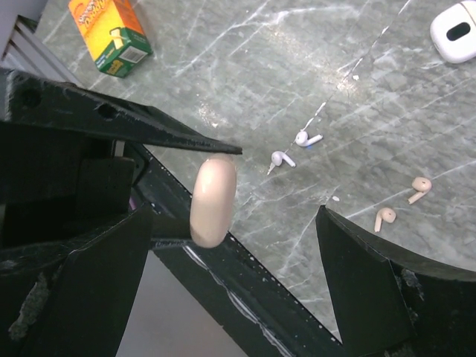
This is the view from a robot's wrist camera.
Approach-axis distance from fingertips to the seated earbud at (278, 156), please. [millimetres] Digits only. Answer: 172
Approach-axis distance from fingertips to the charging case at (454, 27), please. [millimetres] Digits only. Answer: 206
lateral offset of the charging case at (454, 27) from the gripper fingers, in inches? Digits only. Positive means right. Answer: 8.1
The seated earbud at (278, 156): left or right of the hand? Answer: right
